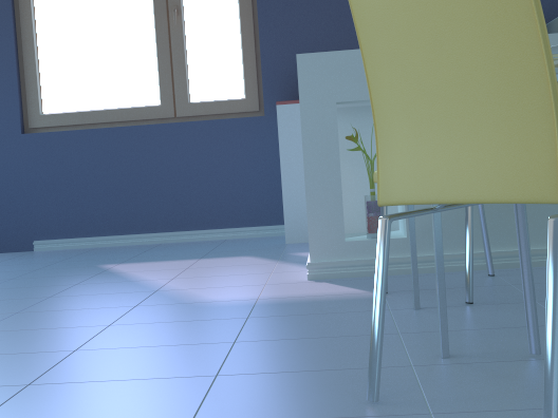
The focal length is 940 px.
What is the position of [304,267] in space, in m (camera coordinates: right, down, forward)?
(0.10, 0.23, 3.75)

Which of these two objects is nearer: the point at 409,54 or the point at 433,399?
the point at 409,54

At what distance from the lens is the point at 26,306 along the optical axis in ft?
10.2

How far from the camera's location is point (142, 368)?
1985mm

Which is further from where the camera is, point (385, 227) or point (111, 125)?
point (111, 125)

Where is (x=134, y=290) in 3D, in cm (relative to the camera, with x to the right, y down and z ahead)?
(-52, 29, 335)

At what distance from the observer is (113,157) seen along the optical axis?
18.3ft

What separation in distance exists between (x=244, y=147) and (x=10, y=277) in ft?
6.02

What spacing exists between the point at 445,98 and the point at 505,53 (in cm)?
13

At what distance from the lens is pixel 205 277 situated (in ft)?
11.9

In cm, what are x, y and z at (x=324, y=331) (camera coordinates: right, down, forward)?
(11, 30, 229)

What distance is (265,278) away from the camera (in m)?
3.48

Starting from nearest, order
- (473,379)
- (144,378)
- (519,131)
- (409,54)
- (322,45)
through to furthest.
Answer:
(519,131), (409,54), (473,379), (144,378), (322,45)

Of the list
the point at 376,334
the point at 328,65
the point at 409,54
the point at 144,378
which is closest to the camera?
the point at 409,54

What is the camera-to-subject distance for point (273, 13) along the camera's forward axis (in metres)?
5.49

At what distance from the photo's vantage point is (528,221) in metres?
3.29

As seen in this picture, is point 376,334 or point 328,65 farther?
point 328,65

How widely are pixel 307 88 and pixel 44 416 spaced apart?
1.92 metres

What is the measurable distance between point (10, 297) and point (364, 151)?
4.58 ft

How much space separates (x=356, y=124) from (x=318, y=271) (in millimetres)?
666

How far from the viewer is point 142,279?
3716mm

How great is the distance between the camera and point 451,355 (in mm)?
1929

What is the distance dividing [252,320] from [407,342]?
1.86 ft
